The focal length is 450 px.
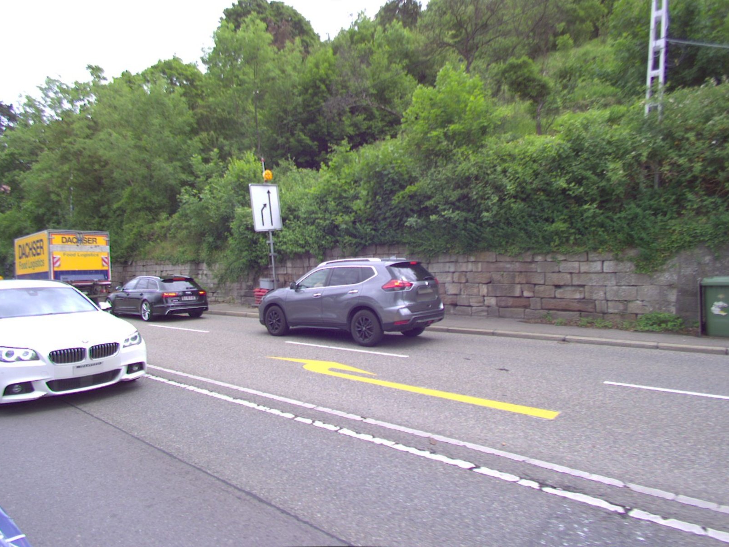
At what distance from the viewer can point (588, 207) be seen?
10.4 meters

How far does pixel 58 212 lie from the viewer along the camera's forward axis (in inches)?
1317

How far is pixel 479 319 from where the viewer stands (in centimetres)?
1144

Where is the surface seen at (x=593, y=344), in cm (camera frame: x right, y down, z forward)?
(420, 127, 861)

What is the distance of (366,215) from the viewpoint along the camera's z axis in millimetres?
13785

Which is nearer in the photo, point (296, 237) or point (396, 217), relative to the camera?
point (396, 217)

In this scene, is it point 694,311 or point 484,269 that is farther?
point 484,269

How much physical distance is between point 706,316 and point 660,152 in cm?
339

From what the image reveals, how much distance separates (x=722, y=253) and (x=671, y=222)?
1.01 metres

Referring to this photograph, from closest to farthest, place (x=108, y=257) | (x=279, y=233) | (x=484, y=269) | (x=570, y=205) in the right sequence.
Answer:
(x=570, y=205), (x=484, y=269), (x=279, y=233), (x=108, y=257)

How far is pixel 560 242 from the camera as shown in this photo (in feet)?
34.3

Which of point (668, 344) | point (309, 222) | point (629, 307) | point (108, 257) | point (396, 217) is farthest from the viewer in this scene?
point (108, 257)

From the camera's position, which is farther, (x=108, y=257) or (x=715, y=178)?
(x=108, y=257)

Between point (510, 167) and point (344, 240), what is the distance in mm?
5277

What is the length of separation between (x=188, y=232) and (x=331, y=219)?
10.2 m

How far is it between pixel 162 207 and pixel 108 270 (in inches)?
201

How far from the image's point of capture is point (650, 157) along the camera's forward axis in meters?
9.82

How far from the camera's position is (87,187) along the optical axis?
27549 mm

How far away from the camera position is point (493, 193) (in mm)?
11670

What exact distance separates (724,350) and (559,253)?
366 centimetres

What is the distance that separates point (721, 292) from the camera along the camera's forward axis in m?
8.45

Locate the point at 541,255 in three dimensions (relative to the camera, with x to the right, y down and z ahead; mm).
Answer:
(4123, -414, 10861)

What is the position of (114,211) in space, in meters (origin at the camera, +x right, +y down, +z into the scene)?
(-15.50, -3.73, 27.27)
